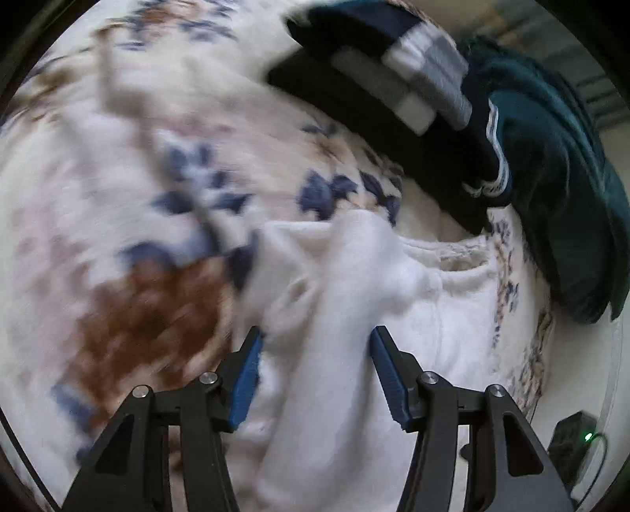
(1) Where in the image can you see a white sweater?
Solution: x=346, y=314
